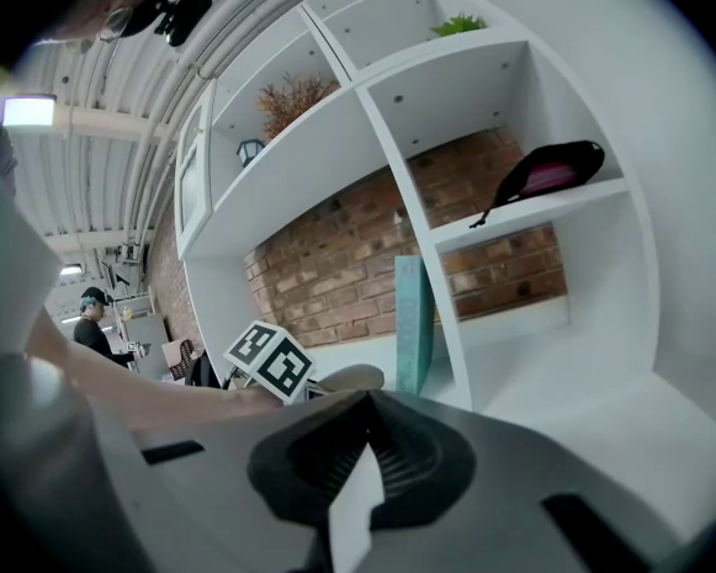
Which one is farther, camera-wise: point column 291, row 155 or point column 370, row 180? Point column 370, row 180
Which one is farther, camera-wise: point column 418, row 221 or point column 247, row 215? Point column 247, row 215
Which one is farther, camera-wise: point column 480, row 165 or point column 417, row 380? Point column 480, row 165
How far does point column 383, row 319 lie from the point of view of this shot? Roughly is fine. ~22 in
